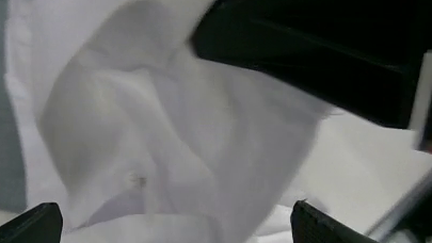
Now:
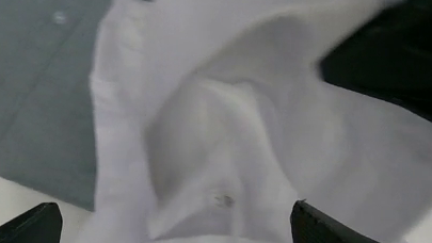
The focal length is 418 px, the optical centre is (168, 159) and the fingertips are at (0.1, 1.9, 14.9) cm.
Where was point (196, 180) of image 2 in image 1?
[109, 166]
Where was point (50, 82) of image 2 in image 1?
out of view
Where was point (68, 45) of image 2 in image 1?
out of view
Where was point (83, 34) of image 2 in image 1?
out of view
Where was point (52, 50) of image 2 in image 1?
out of view
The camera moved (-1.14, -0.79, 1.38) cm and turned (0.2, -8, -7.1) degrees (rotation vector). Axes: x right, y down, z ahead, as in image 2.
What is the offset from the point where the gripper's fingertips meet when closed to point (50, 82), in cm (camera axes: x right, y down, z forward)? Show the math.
In image 1: out of view, so can't triangulate
Estimated depth ≈ 35.2 cm
Right of the camera = (x - centre x) * depth / focal length = (50 - 168) * 35.2 / 418 = -9.9 cm
Down from the camera = (y - centre y) * depth / focal length = (82 - 159) * 35.2 / 418 = -6.5 cm
Offset = (right, down, depth) - fingertips = (-9.9, -6.5, 35.2) - (0.1, 1.9, 14.9) = (-10.0, -8.4, 20.3) cm
Between the fingers? no
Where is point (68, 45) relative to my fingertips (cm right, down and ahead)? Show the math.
In image 1: out of view, so can't triangulate
Estimated depth ≈ 35.6 cm
Right of the camera = (x - centre x) * depth / focal length = (68 - 168) * 35.6 / 418 = -8.5 cm
Down from the camera = (y - centre y) * depth / focal length = (45 - 159) * 35.6 / 418 = -9.7 cm
Offset = (right, down, depth) - fingertips = (-8.5, -9.7, 35.6) - (0.1, 1.9, 14.9) = (-8.6, -11.6, 20.7) cm
Between the fingers? no
